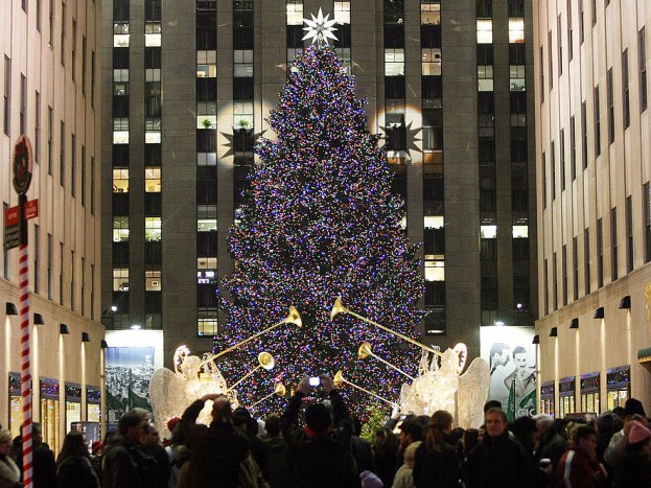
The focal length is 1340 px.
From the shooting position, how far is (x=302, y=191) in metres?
53.1

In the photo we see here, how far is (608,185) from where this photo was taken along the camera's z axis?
141 feet

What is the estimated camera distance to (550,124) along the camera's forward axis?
5628 cm

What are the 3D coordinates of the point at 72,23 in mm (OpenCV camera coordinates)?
(-9633, -8399, 50930)

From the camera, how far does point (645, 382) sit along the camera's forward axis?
126ft

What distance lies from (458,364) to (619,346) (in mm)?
15166

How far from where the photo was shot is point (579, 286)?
162 ft

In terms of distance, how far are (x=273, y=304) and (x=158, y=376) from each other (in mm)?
22413

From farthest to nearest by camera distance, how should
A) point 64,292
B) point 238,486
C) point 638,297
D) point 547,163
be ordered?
point 547,163
point 64,292
point 638,297
point 238,486

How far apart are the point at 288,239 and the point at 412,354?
11.0m

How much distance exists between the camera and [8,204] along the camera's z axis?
38.2 meters

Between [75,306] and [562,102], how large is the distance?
20559mm

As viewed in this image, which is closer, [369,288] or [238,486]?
[238,486]

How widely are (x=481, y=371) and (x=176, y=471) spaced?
39.7ft

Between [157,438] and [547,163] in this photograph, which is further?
[547,163]

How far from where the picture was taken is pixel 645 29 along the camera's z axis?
37340 mm

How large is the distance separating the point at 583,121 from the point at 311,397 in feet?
51.9

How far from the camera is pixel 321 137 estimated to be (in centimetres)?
5390

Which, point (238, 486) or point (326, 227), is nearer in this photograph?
point (238, 486)

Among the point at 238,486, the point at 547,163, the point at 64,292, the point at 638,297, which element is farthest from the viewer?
the point at 547,163

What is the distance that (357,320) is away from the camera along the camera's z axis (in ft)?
169

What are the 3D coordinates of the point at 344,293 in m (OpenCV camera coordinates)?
(0.72, 1.89, 51.40)

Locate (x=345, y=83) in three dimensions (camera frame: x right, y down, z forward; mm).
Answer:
(819, -6638, 55082)
